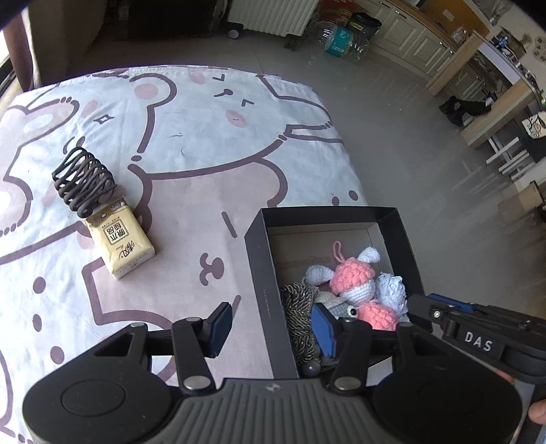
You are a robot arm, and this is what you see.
In the real scene, pixel (364, 209) and pixel (142, 76) are separated by 45.6 centimeters, point to point.
For pixel (408, 119) versus pixel (364, 209), the deeper object is pixel (408, 119).
As the crow flies, pixel (132, 305) to pixel (408, 119) is 133.1 centimeters.
In camera coordinates, pixel (217, 290) has a depth of 27.4 centimeters.
Of pixel (172, 284) and pixel (142, 76), the one farther from the camera is pixel (142, 76).
